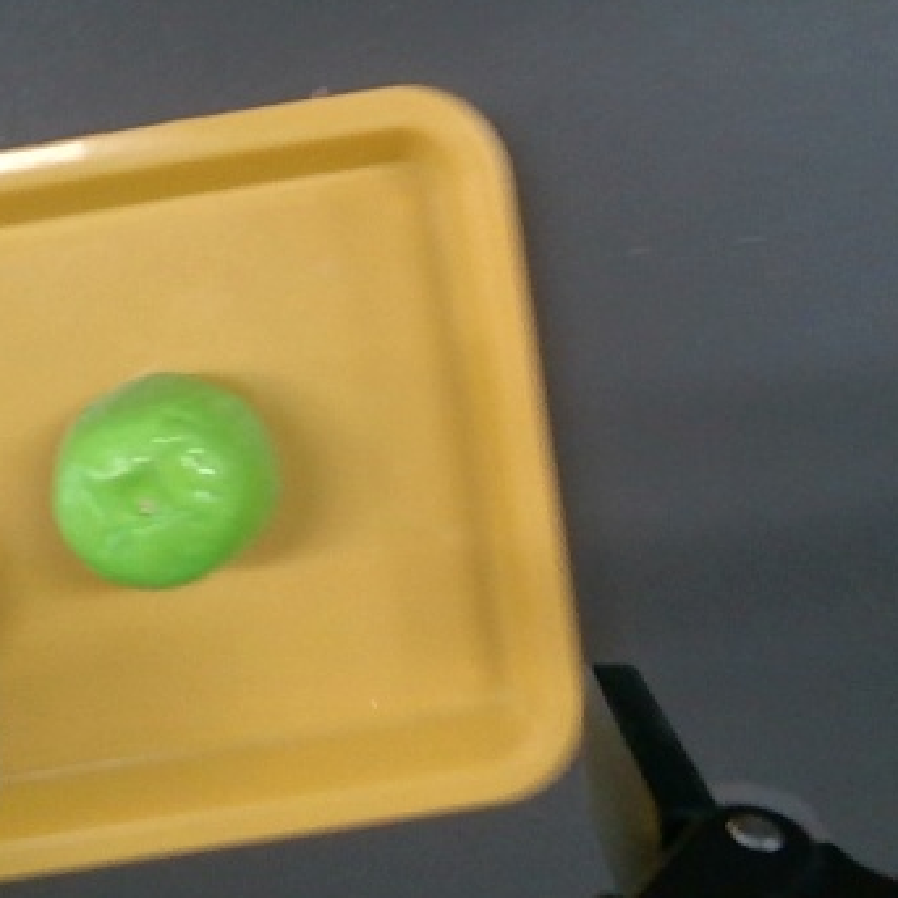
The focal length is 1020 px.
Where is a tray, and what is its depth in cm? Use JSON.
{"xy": [312, 255], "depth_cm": 38.2}
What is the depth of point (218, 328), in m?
0.384
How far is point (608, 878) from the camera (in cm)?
40.6
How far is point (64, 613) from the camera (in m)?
0.395
